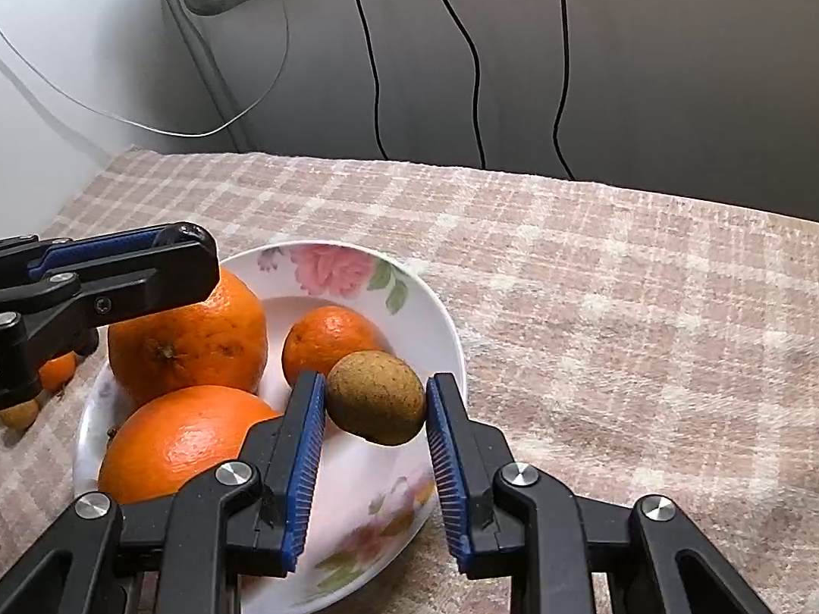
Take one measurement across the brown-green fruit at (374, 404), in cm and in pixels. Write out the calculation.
Real size ≈ 2.3 cm
Edge pixels: (369, 440), (382, 352)
Apparent size = √((382 - 369)² + (440 - 352)²) = 89 px
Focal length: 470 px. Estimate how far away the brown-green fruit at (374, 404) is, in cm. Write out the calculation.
Depth = focal length · real size / apparent size = 470 · 2.3 / 89 = 12.1 cm
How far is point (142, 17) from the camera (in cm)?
49.4
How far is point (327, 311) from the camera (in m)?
0.187
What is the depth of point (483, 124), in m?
0.411
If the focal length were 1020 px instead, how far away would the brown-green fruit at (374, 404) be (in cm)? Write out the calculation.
Depth = focal length · real size / apparent size = 1020 · 2.3 / 89 = 26.4 cm
